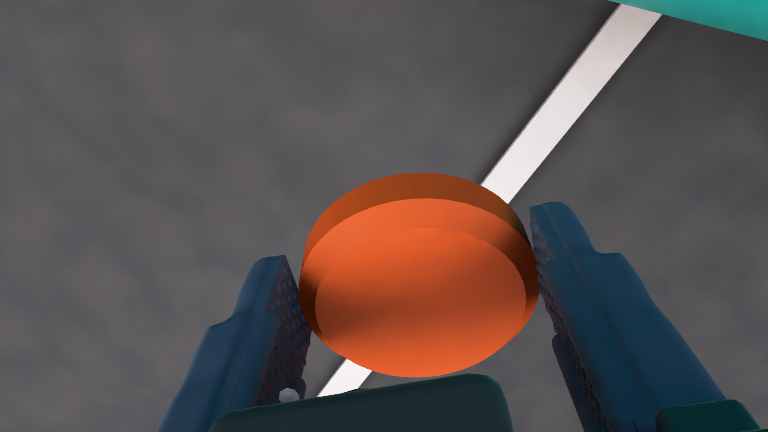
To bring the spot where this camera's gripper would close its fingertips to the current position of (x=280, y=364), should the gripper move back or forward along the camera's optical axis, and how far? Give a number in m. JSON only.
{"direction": "back", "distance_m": 0.023}

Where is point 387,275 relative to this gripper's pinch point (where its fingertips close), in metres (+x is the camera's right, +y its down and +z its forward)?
(-0.008, 0.000, -0.013)

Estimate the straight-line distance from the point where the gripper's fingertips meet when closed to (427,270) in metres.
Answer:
0.014

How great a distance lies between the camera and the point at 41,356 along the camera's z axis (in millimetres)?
475

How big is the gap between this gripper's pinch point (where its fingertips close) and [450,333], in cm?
2.2

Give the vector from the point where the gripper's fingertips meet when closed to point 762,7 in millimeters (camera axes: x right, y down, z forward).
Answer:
(105, -79, 4)

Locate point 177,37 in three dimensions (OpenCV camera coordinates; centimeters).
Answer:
(-13.3, -11.5, 34.5)

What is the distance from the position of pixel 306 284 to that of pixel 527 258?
61 millimetres

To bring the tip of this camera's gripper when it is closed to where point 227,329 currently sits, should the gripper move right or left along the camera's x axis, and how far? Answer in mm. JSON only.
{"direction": "left", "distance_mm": 45}

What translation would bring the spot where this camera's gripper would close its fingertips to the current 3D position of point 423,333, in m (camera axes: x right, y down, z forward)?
(0.003, 0.019, 0.001)

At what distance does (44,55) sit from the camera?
35.2cm

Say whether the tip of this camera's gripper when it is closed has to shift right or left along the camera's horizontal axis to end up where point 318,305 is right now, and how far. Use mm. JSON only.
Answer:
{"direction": "left", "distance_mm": 27}

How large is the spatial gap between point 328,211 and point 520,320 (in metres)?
0.064

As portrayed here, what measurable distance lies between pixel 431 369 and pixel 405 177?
0.208ft

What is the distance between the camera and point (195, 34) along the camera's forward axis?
1.128 feet

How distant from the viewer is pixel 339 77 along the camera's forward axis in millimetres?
354

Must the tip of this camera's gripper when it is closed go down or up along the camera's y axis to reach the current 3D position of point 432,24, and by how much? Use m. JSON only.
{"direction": "up", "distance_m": 0.136}

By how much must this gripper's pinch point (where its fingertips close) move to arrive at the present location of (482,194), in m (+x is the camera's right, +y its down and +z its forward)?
(0.018, -0.022, -0.012)

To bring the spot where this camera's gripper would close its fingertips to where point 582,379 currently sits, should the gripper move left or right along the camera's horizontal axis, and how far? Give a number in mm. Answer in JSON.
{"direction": "right", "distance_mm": 35}

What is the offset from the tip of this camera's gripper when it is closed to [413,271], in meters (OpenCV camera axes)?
(-0.001, -0.001, -0.014)
